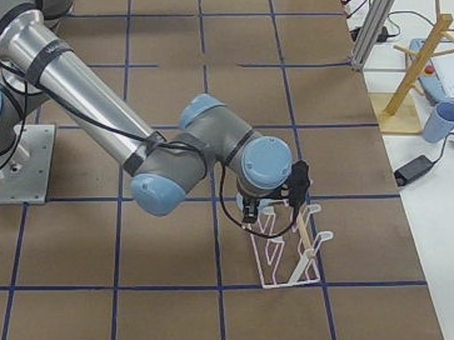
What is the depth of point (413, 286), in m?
1.057
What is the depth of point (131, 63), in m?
1.420
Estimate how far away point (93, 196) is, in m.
1.189
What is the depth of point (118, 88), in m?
1.371
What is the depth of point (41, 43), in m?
0.671
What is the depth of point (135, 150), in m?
0.680
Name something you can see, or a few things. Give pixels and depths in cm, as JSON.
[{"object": "black power adapter", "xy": [419, 165], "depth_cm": 129.7}, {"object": "blue cup on desk", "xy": [444, 116], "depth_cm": 130.0}, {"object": "wooden mug tree stand", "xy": [400, 109], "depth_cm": 139.5}]
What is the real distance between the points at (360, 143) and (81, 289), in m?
0.842
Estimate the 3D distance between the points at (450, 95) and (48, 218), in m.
1.246
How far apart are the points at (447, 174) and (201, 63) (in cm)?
78.2
